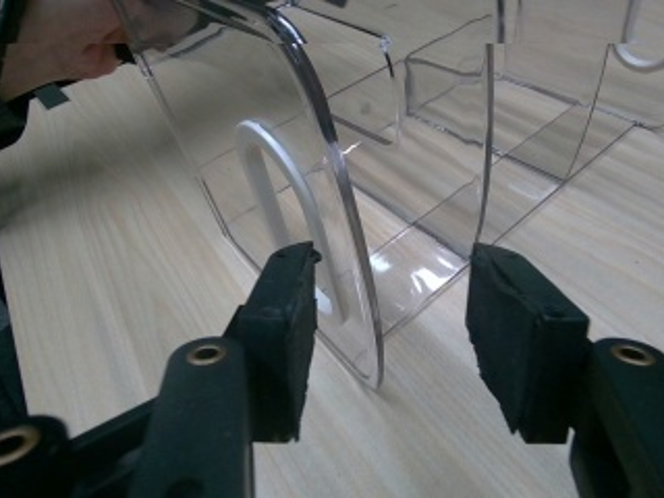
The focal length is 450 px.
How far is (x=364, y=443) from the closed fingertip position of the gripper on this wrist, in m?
0.091

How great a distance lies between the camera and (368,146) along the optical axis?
298mm

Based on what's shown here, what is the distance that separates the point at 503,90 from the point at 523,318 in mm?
292

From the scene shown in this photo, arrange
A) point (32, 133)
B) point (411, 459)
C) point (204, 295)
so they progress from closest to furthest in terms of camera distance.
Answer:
point (411, 459)
point (204, 295)
point (32, 133)

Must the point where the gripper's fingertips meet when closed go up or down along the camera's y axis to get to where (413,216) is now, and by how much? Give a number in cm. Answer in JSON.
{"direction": "up", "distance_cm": 2.4}

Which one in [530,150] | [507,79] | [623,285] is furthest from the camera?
[507,79]

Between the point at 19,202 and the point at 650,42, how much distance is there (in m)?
0.478

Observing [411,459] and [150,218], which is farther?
[150,218]

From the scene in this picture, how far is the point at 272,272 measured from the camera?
8.7 centimetres

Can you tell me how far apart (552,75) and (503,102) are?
5.1 cm

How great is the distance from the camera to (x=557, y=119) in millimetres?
287

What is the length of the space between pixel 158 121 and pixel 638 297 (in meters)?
0.346

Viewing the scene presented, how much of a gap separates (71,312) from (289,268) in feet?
0.668

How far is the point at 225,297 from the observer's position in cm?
23.2

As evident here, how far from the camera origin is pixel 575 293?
0.199 m

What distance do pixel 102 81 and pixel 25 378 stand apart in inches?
12.43

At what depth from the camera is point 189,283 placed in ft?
0.798

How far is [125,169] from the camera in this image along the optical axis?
32.7 centimetres

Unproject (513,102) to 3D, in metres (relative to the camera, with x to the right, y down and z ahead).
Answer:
(0.126, -0.102, 0.306)

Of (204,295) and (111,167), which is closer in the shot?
(204,295)

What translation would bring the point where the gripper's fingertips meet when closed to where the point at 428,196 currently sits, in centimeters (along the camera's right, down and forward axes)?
(4.1, -3.7, 14.6)

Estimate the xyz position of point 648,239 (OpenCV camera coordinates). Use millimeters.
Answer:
(155, -5, 212)

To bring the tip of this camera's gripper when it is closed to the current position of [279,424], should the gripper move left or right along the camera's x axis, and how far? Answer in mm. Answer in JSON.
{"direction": "left", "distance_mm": 23}

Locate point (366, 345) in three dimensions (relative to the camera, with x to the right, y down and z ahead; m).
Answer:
(0.015, 0.042, 0.198)

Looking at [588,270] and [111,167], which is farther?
[111,167]

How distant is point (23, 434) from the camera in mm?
57

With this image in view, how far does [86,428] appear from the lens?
0.197 metres
